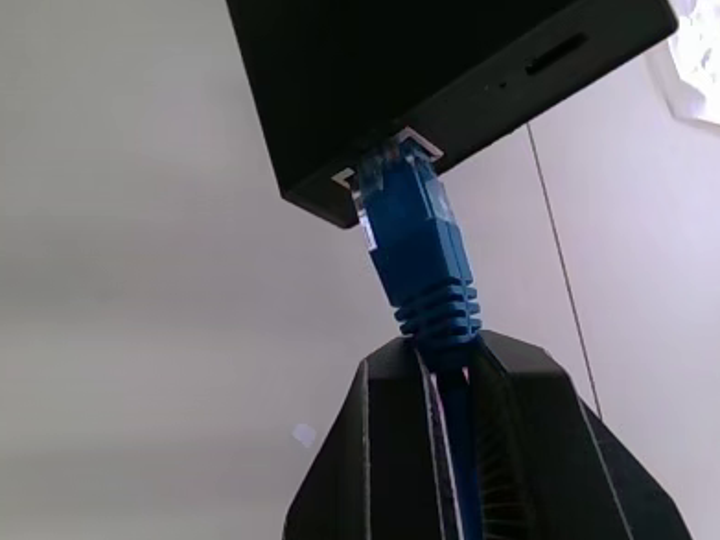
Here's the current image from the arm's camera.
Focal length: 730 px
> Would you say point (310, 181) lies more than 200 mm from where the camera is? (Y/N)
N
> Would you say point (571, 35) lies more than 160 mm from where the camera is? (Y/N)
N
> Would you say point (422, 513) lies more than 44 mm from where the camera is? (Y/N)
Y
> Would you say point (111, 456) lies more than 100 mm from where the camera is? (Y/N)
Y
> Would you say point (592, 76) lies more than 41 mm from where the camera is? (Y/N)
Y
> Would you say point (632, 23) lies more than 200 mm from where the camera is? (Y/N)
N
